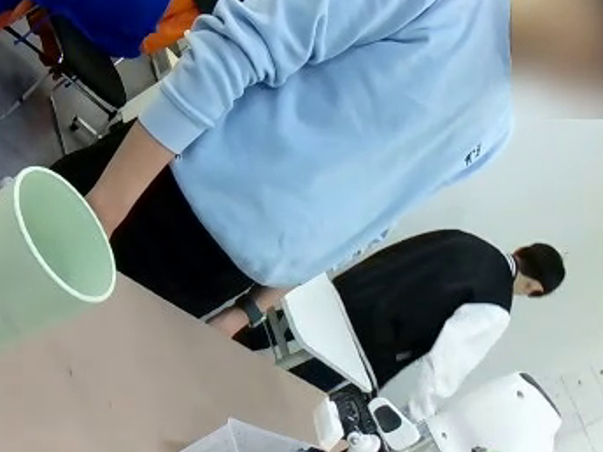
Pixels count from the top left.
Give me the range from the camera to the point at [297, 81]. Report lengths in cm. The depth is 81.8 cm.
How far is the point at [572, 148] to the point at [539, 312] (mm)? approx 1034 mm
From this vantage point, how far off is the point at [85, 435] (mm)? Maybe 509 mm.
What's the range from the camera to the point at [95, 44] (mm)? 2475 mm.
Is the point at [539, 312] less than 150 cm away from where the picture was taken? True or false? False.
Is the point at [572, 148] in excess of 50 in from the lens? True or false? True.
